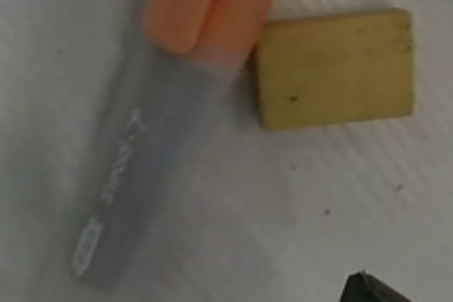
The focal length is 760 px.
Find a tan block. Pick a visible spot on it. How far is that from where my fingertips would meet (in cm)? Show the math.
Where the fingertips would meet: pixel (158, 289), depth ≈ 14.9 cm
Tan block: pixel (330, 68), depth ≈ 15.3 cm
Ahead = object depth - fingertip depth = 15.3 - 14.9 = 0.4 cm
Right of the fingertips ≈ 3.4 cm
Down from the fingertips ≈ -4.4 cm
Distance = √(ahead² + right² + down²) = √(0.4² + 3.4² + (-4.4)²) = 5.6 cm
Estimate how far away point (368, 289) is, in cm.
13.3
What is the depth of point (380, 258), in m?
0.179
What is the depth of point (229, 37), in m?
0.144
